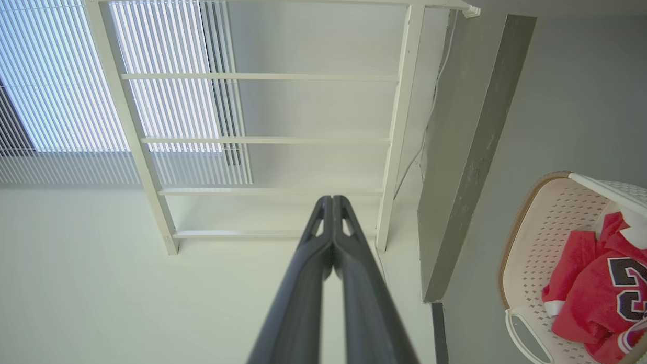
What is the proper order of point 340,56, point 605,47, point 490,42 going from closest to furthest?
1. point 605,47
2. point 490,42
3. point 340,56

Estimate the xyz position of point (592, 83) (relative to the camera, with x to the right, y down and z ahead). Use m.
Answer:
(0.482, -0.176, 0.436)

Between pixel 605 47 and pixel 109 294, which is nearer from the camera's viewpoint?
pixel 605 47

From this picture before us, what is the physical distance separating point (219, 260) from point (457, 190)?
91.9 cm

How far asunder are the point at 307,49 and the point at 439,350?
1.236 m

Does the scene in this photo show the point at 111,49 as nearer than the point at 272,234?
Yes

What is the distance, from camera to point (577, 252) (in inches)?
16.14

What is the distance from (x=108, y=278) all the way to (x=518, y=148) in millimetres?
1477

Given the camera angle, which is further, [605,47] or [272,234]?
[272,234]

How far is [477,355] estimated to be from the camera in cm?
78.0

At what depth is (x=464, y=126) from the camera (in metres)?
0.744

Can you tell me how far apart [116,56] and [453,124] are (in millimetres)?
1030

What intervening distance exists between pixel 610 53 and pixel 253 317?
1206 mm

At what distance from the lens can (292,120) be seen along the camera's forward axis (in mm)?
1056

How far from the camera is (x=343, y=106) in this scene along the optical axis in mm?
1038

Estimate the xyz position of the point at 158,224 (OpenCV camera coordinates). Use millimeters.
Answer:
(-639, 163, 988)

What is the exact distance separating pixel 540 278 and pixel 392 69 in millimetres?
797

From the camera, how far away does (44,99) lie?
96.0 centimetres

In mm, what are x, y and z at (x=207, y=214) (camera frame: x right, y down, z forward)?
(-489, 139, 1088)

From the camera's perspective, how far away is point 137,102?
0.856m

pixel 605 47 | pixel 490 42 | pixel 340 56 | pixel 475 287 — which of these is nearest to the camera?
pixel 605 47

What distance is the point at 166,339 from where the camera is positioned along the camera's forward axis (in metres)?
0.947

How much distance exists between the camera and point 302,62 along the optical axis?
954mm
